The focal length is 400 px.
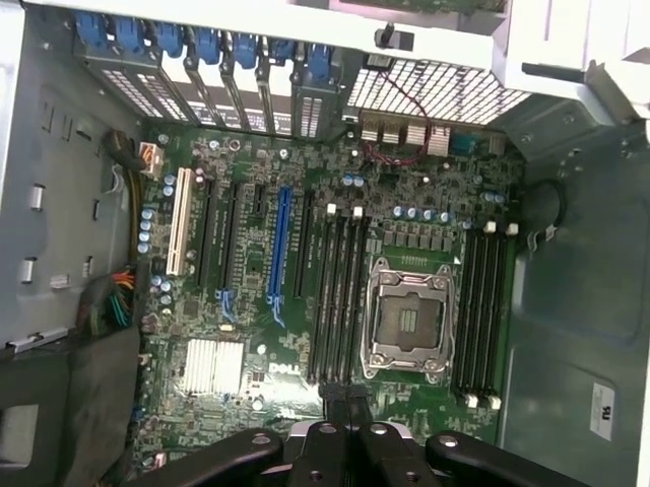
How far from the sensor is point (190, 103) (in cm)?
28.3

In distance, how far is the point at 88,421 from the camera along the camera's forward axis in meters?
0.235

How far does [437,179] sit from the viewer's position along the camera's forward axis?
34.8cm

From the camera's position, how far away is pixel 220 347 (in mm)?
327

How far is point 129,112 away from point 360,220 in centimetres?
19.8

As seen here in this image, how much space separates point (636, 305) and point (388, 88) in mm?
195

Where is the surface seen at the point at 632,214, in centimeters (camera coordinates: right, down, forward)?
(17.9, -2.0, 23.0)

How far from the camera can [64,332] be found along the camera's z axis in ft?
0.786

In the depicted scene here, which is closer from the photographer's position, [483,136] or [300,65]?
[300,65]

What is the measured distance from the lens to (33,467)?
0.199 metres

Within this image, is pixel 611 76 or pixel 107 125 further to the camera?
pixel 107 125

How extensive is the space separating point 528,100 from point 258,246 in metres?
0.223

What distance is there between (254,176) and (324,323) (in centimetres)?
13.7

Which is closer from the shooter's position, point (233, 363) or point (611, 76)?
point (611, 76)

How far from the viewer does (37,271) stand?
214 millimetres

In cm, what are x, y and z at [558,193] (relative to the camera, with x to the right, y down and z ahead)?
(17.7, -4.2, 30.1)

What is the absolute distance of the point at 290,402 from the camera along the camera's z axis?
0.334 meters

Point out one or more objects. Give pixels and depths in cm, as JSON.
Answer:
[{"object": "ram", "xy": [340, 342], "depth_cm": 33.8}, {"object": "bare CPU socket", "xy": [405, 320], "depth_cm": 34.1}]
